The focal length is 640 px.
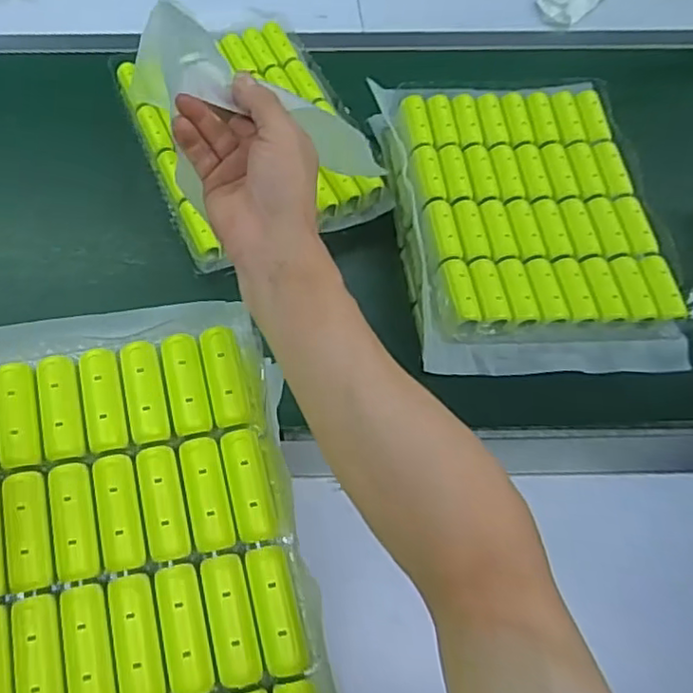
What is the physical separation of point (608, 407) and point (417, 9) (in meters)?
0.69

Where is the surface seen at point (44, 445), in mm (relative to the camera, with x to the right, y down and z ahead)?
(-222, 73, 437)

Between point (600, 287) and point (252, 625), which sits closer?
point (252, 625)

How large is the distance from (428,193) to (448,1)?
50.1 centimetres

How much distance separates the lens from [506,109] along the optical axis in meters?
0.86

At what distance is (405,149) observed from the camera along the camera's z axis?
81.8 cm

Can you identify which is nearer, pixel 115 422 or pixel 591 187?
pixel 115 422

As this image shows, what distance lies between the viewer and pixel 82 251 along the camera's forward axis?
78.2 centimetres

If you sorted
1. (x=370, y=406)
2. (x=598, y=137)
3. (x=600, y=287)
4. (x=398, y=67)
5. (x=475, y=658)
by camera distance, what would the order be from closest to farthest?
(x=475, y=658), (x=370, y=406), (x=600, y=287), (x=598, y=137), (x=398, y=67)

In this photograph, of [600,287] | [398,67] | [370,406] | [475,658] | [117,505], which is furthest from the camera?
[398,67]

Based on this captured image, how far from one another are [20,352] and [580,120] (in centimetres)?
74.2

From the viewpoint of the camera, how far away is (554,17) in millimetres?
1112

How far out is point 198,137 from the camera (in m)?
0.40

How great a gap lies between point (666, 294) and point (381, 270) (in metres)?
0.31

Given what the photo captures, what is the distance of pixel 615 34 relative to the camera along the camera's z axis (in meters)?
1.13

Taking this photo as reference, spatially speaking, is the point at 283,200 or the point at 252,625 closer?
the point at 283,200

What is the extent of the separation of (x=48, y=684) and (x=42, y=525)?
3.75 inches

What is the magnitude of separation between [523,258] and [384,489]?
1.493ft

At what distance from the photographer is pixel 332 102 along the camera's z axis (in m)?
0.85

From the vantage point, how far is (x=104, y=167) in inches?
40.32

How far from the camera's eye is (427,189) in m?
0.80

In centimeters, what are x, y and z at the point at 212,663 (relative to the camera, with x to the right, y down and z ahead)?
(-9.3, 20.4, 43.1)

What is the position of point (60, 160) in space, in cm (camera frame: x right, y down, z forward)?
(-50.4, -32.6, 101.4)
